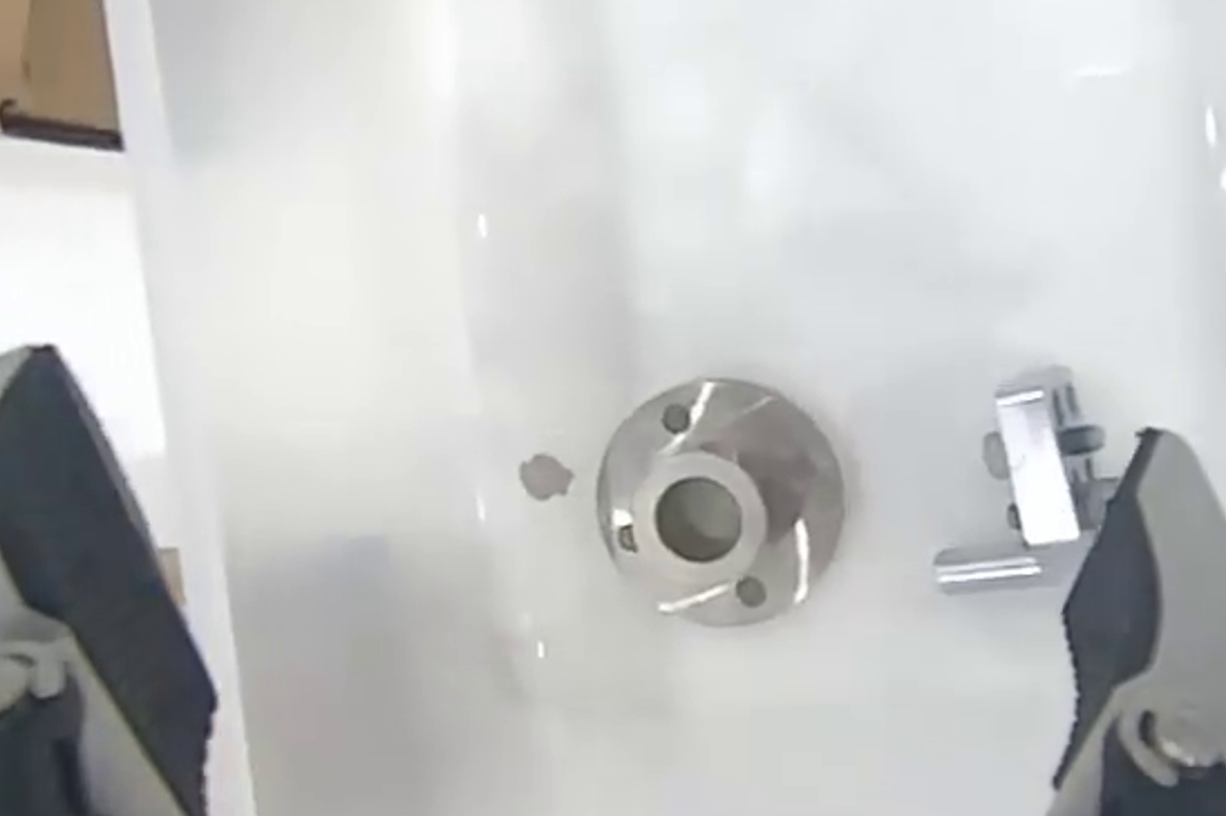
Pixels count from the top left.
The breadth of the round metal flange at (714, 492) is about 5.4 centimeters.
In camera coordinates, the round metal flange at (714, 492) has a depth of 23.0 centimeters.
